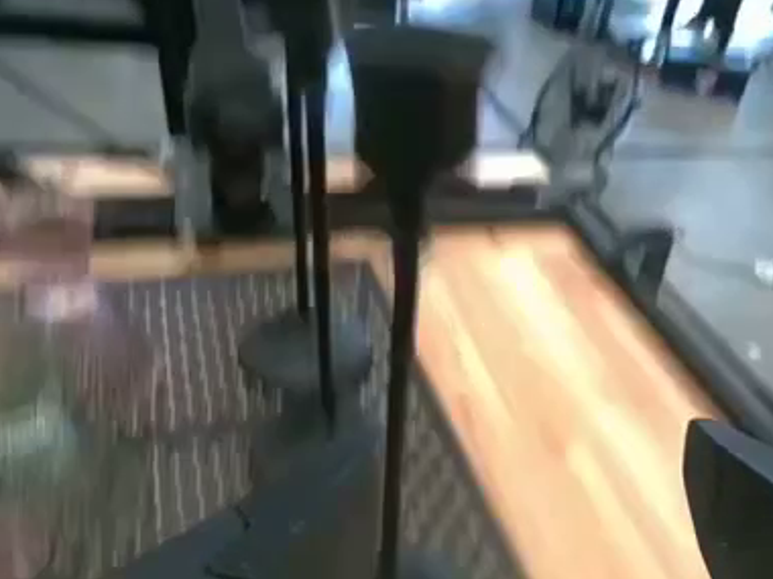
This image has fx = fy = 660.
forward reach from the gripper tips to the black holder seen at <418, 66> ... 0.029 m
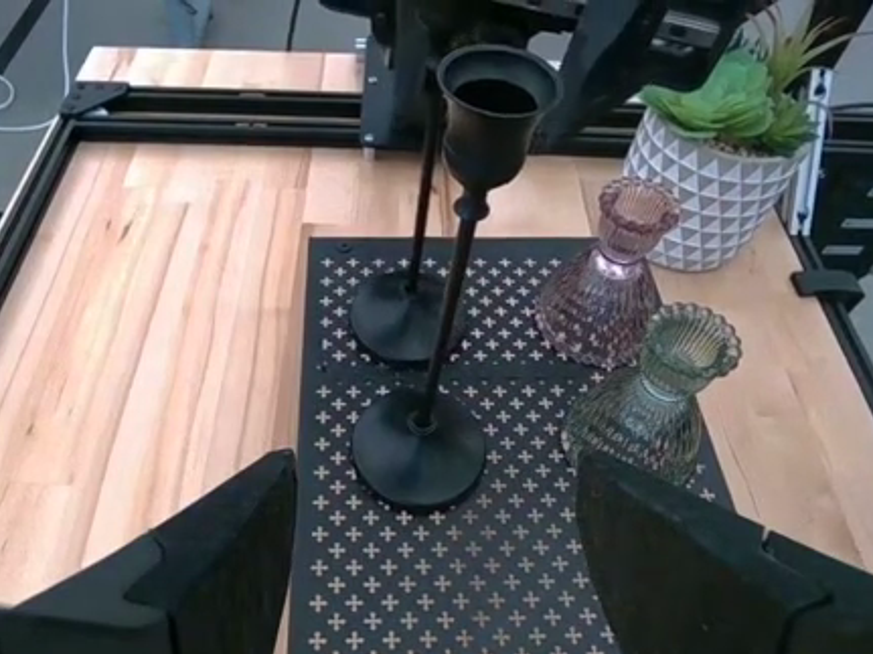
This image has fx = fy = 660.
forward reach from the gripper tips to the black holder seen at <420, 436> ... 0.201 m
